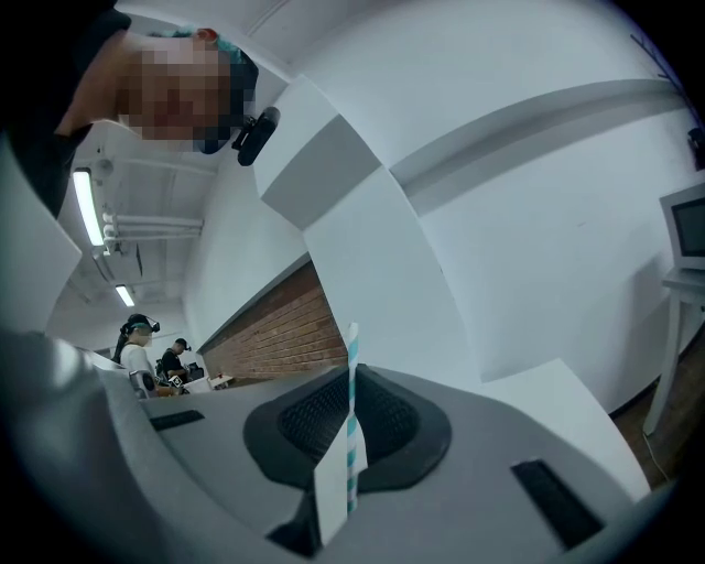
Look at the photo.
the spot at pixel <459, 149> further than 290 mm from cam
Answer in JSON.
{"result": true}
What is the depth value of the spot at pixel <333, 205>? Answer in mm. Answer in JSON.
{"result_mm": 548}
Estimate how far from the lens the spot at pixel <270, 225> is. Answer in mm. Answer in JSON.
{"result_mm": 835}
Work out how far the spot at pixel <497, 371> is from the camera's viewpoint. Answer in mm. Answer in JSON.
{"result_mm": 455}
